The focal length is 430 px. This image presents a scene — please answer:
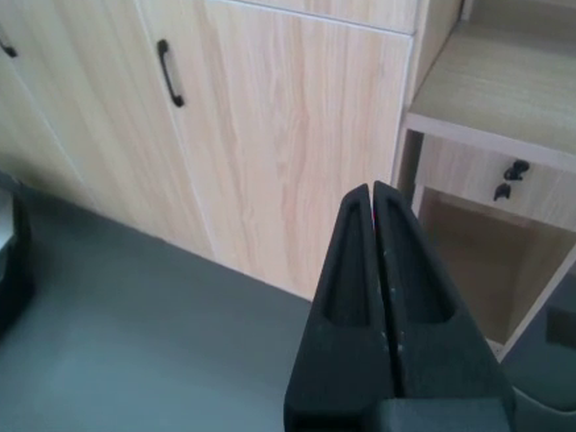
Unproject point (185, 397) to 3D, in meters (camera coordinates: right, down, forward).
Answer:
(-0.195, 0.346, 0.846)

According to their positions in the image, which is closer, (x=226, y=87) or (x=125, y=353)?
(x=226, y=87)

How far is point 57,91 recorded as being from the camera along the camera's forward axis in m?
0.82

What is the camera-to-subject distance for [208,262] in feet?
3.38

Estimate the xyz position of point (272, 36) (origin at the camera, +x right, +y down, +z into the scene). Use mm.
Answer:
(-20, -227, 552)

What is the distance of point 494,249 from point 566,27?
0.49 metres

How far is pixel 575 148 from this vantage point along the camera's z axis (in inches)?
19.42

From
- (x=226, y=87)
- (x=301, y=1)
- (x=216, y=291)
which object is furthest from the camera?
(x=216, y=291)

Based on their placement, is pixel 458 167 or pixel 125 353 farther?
pixel 125 353

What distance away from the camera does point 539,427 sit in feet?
2.72

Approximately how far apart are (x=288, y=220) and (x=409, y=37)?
1.313 ft

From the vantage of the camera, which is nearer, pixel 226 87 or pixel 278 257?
pixel 226 87

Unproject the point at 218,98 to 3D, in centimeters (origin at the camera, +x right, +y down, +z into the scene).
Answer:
(-10.4, -17.6, 66.1)

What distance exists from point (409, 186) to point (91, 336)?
715 millimetres

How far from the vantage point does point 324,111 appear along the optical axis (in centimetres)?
59.5

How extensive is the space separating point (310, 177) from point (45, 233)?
757 mm

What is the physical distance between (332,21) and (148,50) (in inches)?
11.74

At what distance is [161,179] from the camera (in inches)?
34.17

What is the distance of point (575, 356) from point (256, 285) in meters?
0.72

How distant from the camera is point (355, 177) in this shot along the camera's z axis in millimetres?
653

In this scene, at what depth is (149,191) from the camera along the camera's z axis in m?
0.92

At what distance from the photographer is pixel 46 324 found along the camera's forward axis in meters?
0.96

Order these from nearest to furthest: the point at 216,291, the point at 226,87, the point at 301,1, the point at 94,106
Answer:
the point at 301,1 → the point at 226,87 → the point at 94,106 → the point at 216,291
